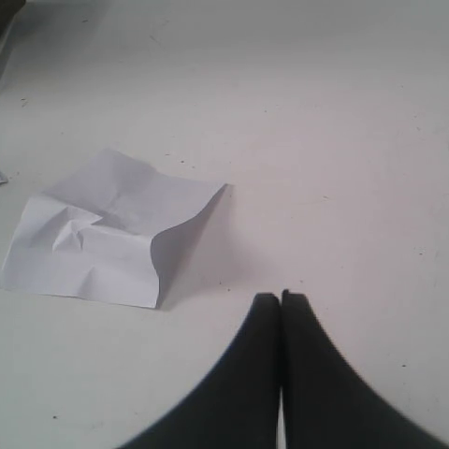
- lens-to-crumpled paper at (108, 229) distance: 282 mm
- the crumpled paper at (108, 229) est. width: 106 mm
